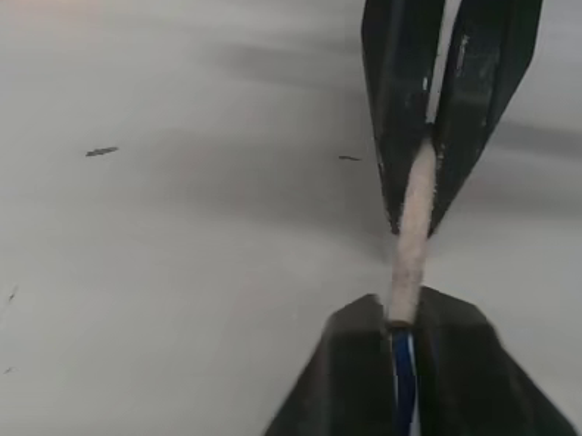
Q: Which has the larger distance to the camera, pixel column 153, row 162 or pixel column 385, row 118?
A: Pixel column 153, row 162.
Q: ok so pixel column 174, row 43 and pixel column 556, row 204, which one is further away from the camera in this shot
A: Pixel column 174, row 43.
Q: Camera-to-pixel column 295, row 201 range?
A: 0.138m.
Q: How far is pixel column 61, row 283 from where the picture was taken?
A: 0.122m.
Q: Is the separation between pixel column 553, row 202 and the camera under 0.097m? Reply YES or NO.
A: NO.
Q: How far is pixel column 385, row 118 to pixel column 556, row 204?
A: 0.054m.
